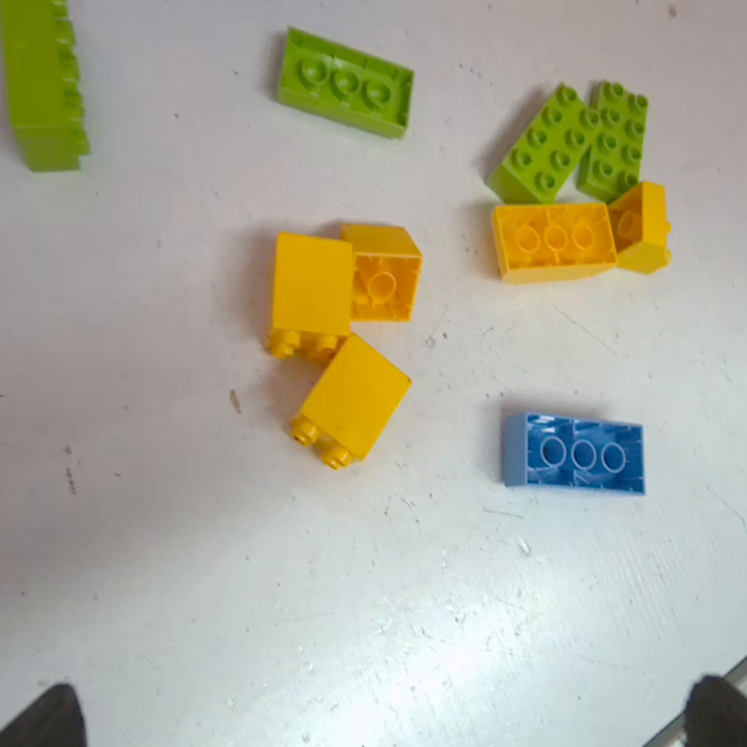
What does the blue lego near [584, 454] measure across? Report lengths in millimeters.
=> Probably around 31 millimeters.
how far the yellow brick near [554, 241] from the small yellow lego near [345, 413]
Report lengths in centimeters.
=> Best guess: 14.3 centimeters.
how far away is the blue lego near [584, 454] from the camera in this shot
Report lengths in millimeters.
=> It's about 284 millimeters away.
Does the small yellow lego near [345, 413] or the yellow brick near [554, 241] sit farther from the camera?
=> The more distant is the yellow brick.
